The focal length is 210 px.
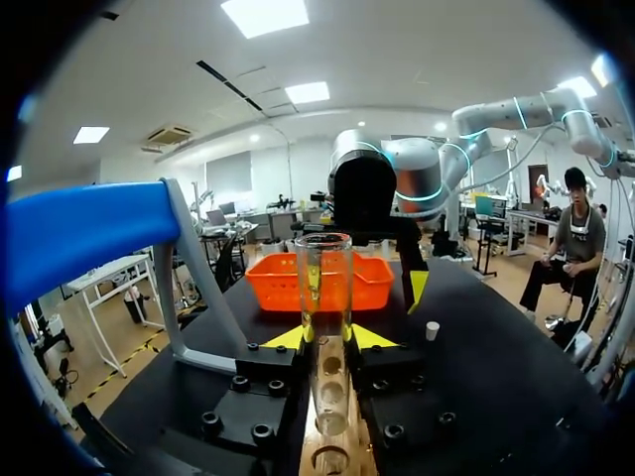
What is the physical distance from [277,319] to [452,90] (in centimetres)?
361.0

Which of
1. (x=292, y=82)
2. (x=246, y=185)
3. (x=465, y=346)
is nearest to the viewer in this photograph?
(x=465, y=346)

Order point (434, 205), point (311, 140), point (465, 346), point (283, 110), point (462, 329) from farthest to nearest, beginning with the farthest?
point (311, 140) > point (283, 110) > point (434, 205) > point (462, 329) > point (465, 346)

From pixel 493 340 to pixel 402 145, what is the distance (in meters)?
0.374

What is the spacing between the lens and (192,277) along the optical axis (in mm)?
203

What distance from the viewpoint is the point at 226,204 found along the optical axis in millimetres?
5177

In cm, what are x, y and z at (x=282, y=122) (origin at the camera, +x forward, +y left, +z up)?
(337.3, 83.6, 235.8)

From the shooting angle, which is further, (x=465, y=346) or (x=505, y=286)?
(x=505, y=286)

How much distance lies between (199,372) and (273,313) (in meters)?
0.202

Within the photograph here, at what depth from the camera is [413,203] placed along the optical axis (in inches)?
14.50

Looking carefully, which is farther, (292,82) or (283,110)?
(283,110)

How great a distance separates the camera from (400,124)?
146.96 inches

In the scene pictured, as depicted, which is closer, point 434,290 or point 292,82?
point 434,290

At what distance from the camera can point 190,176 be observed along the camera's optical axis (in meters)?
4.849

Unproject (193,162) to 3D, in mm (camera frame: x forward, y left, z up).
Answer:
(4674, 3720, 2415)

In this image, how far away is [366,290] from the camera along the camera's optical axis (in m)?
0.377

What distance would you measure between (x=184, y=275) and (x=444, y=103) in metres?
5.238

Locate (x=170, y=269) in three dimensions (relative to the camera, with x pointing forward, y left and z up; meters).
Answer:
(0.220, 0.206, -0.028)

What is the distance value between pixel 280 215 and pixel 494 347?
401.7cm

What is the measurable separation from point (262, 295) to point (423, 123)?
4.653 meters

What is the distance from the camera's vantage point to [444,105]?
265.6 centimetres

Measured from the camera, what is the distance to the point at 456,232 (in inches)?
83.75

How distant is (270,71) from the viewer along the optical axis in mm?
1781
